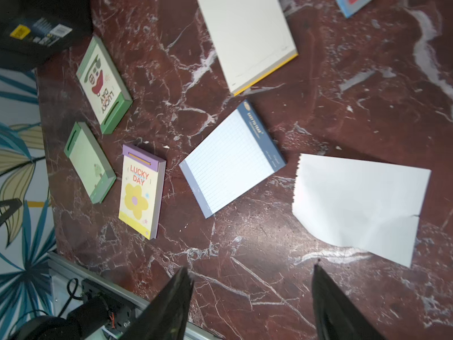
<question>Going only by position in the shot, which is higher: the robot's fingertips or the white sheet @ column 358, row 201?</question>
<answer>the white sheet @ column 358, row 201</answer>
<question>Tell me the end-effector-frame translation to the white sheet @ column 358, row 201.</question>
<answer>right by 0.112 m; down by 0.031 m; forward by 0.101 m</answer>
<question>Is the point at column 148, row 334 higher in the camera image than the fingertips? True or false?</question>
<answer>false</answer>
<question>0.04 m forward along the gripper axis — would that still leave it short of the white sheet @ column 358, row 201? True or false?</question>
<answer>true</answer>
